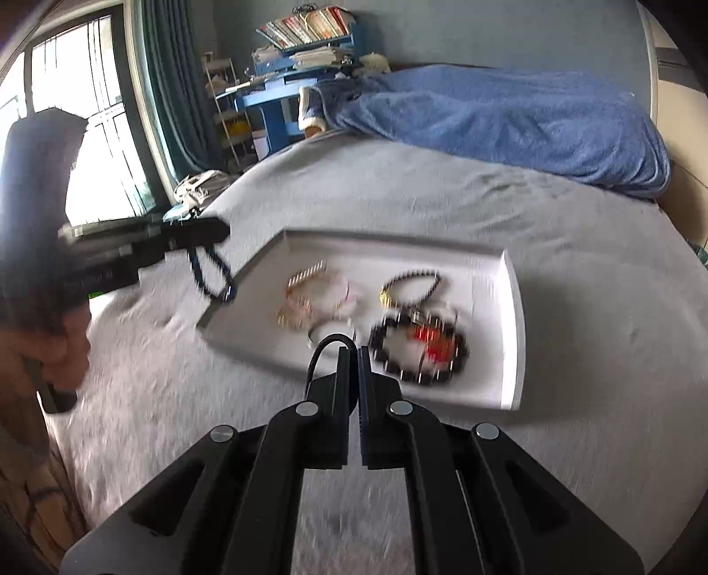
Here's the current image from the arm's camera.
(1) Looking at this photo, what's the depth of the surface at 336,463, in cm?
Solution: roughly 6.4 cm
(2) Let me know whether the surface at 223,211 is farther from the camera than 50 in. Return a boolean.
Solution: false
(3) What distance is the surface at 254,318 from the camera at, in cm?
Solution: roughly 28.8 cm
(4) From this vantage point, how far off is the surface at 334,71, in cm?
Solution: roughly 100.5 cm
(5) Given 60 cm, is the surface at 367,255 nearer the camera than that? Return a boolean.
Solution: true
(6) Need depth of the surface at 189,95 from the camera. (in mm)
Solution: roughly 1314 mm
